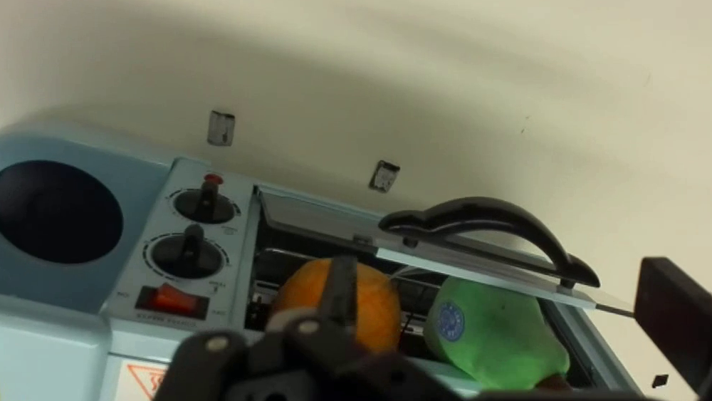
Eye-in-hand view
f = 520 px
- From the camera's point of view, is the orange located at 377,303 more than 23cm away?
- yes
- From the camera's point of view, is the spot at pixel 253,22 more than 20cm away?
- yes
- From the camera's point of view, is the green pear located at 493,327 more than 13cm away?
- yes
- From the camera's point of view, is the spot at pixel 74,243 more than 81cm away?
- no
